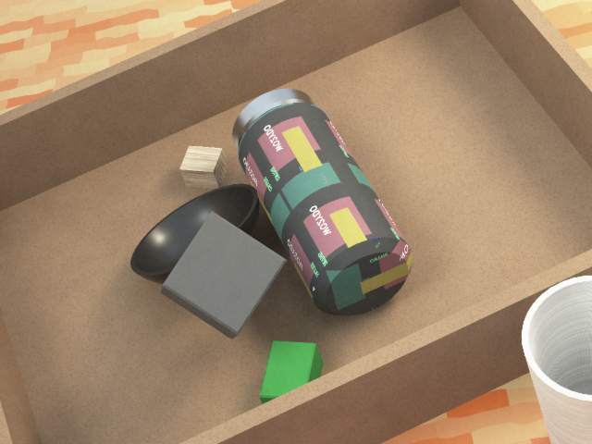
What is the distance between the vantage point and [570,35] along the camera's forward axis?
84.8 centimetres

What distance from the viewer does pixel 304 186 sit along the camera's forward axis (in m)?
0.724

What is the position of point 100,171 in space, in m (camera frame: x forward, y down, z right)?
(0.855, -0.035, -0.138)

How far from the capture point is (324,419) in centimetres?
64.4

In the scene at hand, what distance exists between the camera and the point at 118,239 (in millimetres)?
813

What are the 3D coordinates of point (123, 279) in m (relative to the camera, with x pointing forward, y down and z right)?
(0.791, 0.038, -0.112)

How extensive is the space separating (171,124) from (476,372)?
11.97 inches

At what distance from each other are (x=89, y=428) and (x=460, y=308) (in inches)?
9.18

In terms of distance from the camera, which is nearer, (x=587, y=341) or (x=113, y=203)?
(x=587, y=341)

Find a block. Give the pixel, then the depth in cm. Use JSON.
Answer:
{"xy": [203, 166], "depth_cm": 81.3}

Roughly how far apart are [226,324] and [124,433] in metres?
0.109

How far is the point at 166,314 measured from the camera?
2.517 ft

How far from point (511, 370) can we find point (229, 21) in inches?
11.96

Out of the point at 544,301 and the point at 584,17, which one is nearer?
the point at 544,301

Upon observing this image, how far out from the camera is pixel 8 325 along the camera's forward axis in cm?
78.7

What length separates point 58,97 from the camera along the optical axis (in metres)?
0.803

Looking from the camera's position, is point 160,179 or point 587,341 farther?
point 160,179

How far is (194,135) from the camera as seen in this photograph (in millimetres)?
858
